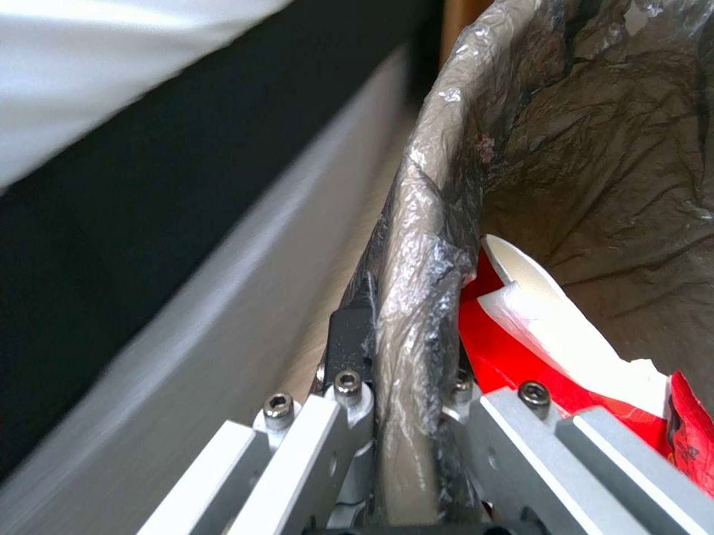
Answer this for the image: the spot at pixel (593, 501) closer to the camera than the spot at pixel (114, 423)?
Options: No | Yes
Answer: Yes
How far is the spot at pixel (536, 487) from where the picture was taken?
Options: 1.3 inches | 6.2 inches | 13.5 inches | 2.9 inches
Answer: 2.9 inches
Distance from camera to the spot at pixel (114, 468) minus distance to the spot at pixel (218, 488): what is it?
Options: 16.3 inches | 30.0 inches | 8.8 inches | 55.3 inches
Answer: 8.8 inches
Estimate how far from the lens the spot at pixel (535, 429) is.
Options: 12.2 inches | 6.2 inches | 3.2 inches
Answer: 3.2 inches
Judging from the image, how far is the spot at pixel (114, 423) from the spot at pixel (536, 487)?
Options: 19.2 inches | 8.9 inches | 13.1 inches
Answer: 13.1 inches
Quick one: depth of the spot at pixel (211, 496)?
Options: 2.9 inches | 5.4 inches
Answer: 2.9 inches
